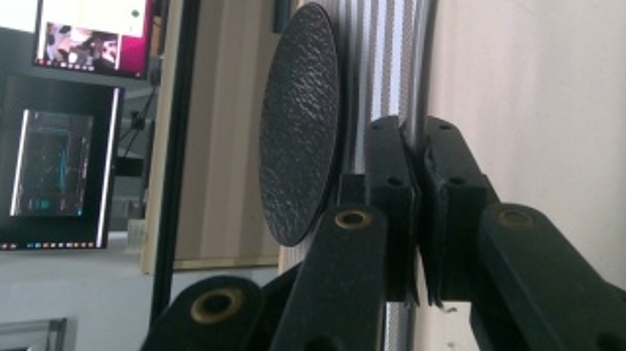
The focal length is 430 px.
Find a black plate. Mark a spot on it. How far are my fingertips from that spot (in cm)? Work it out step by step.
Where the fingertips would meet: at (400, 154), depth ≈ 11.4 cm
Black plate: at (301, 128), depth ≈ 38.7 cm
Forward = object depth − fingertip depth = 38.7 − 11.4 = 27.3 cm
Right of the fingertips ≈ -6.6 cm
Down from the fingertips ≈ -0.6 cm
Total distance = √(forward² + right² + down²) = √(27.3² + (-6.6)² + (-0.6)²) = 28.1 cm
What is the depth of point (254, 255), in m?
1.407
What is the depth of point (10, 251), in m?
1.437
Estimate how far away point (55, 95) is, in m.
1.517
